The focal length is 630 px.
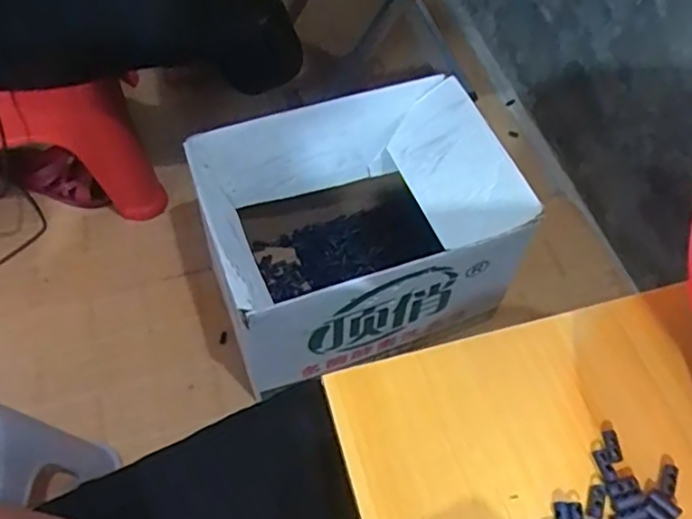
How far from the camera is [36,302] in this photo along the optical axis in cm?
101.0

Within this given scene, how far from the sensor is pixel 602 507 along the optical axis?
35.9cm

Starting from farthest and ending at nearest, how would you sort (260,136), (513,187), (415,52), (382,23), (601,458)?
1. (415,52)
2. (382,23)
3. (260,136)
4. (513,187)
5. (601,458)

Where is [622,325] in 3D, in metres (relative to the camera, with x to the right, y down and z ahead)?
(0.186, 0.045, 0.423)

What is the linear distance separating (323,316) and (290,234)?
0.36 m

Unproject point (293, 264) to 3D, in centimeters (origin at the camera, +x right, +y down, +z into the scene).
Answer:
(-8.5, 0.8, 102.6)

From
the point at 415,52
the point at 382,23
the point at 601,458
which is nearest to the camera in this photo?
the point at 601,458

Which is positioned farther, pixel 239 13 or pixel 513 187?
pixel 239 13

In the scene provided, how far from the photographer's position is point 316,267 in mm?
1020

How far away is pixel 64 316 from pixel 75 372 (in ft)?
0.34

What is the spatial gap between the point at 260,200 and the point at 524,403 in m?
0.61

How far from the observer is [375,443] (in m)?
0.39

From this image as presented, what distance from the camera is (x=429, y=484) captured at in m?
0.37

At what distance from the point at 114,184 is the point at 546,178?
30.57 inches

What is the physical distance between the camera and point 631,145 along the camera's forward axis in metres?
0.96

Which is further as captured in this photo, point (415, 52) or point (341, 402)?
point (415, 52)

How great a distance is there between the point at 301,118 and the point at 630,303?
564 mm

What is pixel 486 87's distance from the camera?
1.30m

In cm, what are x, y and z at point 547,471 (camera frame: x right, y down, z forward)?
(11.9, 12.6, 37.3)

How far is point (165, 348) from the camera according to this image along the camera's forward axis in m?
0.99

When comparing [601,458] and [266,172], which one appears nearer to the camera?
[601,458]

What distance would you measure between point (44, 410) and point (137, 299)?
21.7 centimetres

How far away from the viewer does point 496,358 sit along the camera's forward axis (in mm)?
414
